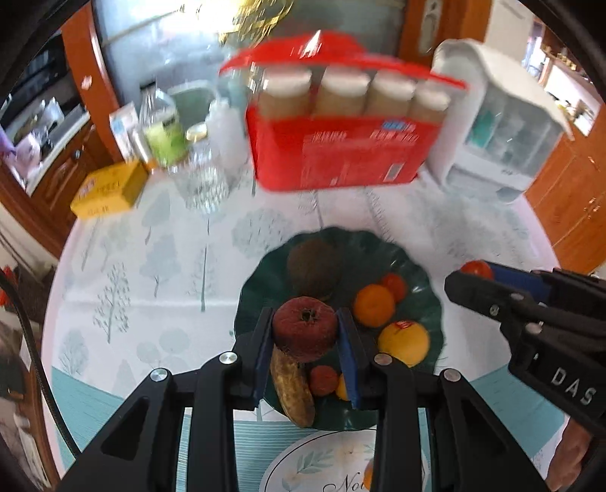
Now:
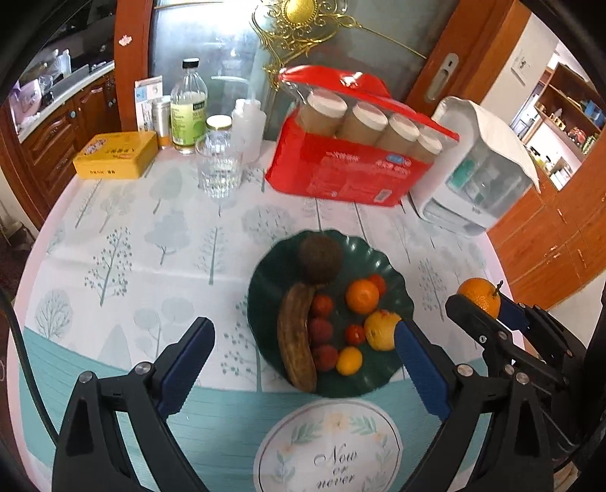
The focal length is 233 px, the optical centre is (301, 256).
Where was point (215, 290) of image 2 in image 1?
[208, 317]
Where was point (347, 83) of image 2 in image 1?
[307, 52]
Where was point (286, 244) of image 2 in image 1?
[278, 254]
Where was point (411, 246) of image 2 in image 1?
[438, 228]
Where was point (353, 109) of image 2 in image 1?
[322, 79]
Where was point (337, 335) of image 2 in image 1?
hidden
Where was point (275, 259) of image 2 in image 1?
[265, 275]
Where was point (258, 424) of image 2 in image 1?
[260, 453]
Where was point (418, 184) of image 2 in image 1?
[433, 150]
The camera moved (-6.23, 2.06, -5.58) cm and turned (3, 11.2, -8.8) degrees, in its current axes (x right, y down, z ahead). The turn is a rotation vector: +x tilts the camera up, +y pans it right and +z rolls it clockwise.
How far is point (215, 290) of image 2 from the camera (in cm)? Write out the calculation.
Same point in image 1: (208, 317)
Lens distortion: too large to triangulate
Depth ≈ 28.8 cm
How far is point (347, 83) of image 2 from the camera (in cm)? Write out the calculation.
Same point in image 1: (307, 52)
Lens distortion: too large to triangulate
Depth ≈ 24.9 cm
